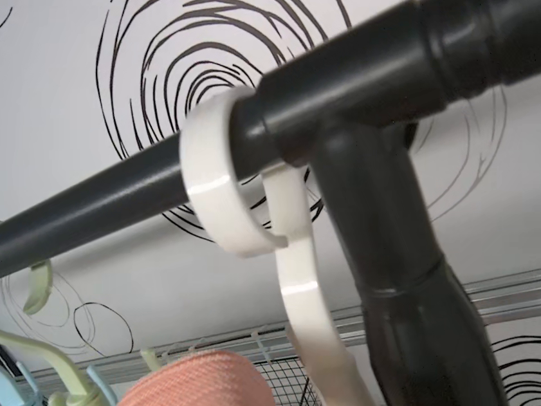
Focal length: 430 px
Do you think the spot at (504, 207) or the spot at (185, 143) is closer to the camera?
A: the spot at (185, 143)
B: the spot at (504, 207)
Answer: A
Which one is more distant from the lens: the spot at (424, 343) or the spot at (243, 323)?
A: the spot at (243, 323)
B: the spot at (424, 343)
Answer: A
quick q: the spot at (469, 356) under 0.052 meters from the cam?
A: No
B: Yes
Answer: A
